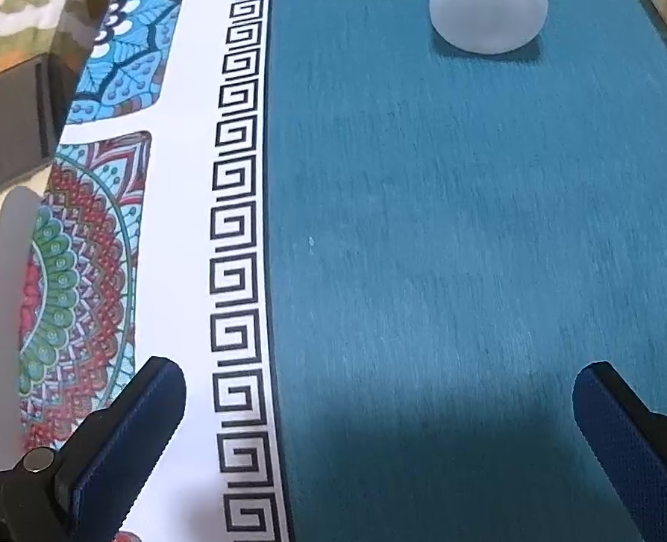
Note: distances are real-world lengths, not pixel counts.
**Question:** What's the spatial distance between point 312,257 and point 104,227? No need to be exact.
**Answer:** Approximately 11 cm

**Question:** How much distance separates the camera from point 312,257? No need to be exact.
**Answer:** Approximately 19 cm

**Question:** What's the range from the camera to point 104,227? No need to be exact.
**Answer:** Approximately 21 cm

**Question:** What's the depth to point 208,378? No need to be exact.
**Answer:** Approximately 18 cm

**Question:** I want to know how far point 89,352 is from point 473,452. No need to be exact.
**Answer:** Approximately 17 cm

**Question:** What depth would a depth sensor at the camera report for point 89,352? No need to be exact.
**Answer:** Approximately 19 cm

